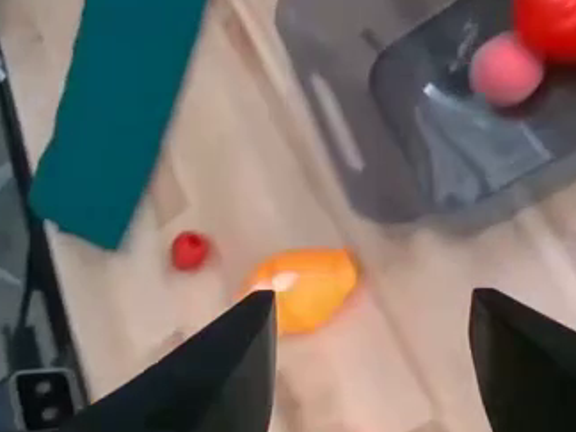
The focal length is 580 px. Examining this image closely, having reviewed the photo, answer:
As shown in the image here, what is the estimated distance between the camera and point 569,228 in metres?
0.262

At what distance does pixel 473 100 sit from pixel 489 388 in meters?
0.235

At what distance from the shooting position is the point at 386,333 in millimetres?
300

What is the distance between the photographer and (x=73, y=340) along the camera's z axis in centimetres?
42.7

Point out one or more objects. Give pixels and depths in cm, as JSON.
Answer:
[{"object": "small orange ridged toy fruit", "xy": [301, 285], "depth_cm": 30.0}]

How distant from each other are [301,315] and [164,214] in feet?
0.481

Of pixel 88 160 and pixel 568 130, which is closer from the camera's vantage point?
pixel 568 130

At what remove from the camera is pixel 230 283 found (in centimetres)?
36.2

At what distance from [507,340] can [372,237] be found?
23.2cm

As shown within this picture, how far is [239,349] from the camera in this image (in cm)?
8.0

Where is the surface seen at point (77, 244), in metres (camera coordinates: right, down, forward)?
(-0.159, 0.022, 0.448)

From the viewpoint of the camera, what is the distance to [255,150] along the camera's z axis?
0.374m

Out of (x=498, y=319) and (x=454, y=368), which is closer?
(x=498, y=319)

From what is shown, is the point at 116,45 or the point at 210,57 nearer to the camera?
the point at 210,57

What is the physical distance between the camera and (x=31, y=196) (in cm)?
47.5

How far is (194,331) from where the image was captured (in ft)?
1.213

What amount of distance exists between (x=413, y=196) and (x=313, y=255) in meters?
0.061

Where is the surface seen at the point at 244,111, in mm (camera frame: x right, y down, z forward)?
(-28, -69, 385)
